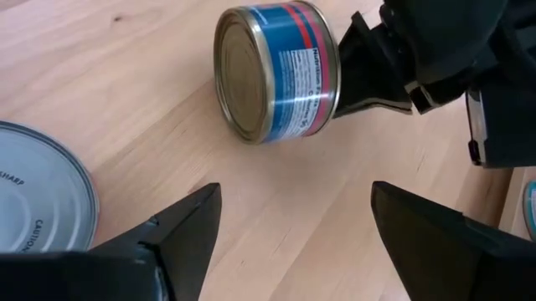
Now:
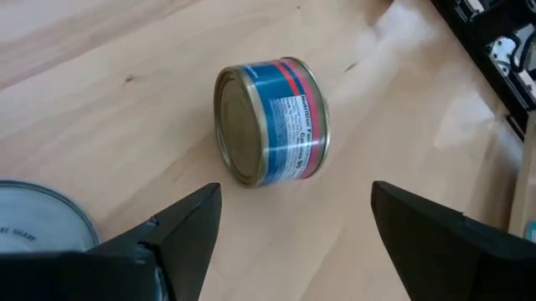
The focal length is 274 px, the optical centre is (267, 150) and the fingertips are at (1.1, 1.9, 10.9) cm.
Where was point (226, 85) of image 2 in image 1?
[229, 29]
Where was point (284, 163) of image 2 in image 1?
[288, 121]
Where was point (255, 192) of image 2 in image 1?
[257, 149]
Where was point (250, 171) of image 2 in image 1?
[252, 127]
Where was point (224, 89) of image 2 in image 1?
[227, 34]
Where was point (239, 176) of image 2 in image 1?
[240, 131]
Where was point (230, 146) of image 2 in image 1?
[230, 98]
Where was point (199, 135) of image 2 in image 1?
[198, 82]
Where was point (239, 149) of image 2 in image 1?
[240, 101]
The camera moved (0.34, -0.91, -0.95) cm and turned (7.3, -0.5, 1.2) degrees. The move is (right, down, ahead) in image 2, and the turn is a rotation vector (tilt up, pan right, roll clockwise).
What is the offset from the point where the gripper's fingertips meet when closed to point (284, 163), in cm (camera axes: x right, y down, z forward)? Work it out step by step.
Match in image 1: (288, 121)
Lens distortion: small
Corrected for the turn = (288, 121) rotated by (-7.3, 0.5, -1.2) degrees = (290, 156)
Shift in y = 156 - 163 = -7 px, too small to triangulate
Depth ≈ 16.2 cm
Right of the camera = (x - centre x) * depth / focal length = (284 - 267) * 16.2 / 274 = 1.0 cm
Down from the camera = (y - centre y) * depth / focal length = (163 - 150) * 16.2 / 274 = 0.8 cm
Offset = (right, down, depth) - fingertips = (1.0, 0.8, 16.2) - (1.1, 1.9, 10.9) = (-0.1, -1.1, 5.3) cm
If I closed now, would that point be between the fingertips? no
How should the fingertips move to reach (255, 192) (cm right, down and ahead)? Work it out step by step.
Match in image 1: (257, 149)
Lens distortion: small
Corrected for the turn = (257, 149) rotated by (-7.3, 0.5, -1.2) degrees = (260, 184)
Shift in y = 184 - 192 = -8 px, too small to triangulate
Depth ≈ 21.5 cm
Right of the camera = (x - centre x) * depth / focal length = (255 - 267) * 21.5 / 274 = -0.9 cm
Down from the camera = (y - centre y) * depth / focal length = (192 - 150) * 21.5 / 274 = 3.3 cm
Offset = (right, down, depth) - fingertips = (-0.9, 3.3, 21.5) - (1.1, 1.9, 10.9) = (-2.0, 1.4, 10.6) cm
If I closed now, would that point be between the fingertips? no
